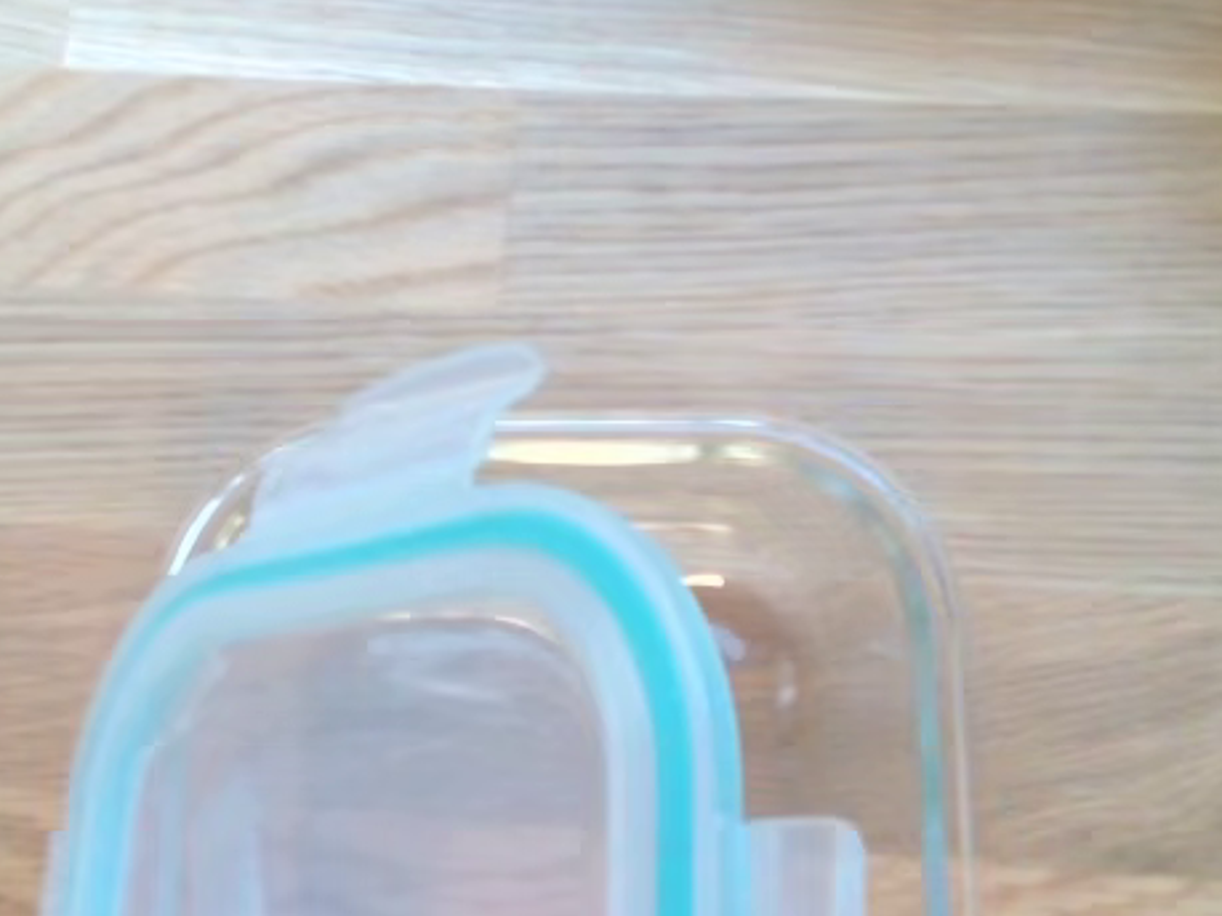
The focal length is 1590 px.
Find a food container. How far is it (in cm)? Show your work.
Pixel: (453, 800)
Edge pixels: (94, 716), (959, 716)
Apparent span = 959 - 94 = 865 px
Actual span ≈ 16.5 cm
Distance = focal length · actual span / apparent span = 1590 · 16.5 / 865 = 30.3 cm
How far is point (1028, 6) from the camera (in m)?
0.341
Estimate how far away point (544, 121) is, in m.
0.340
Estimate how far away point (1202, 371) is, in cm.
31.7
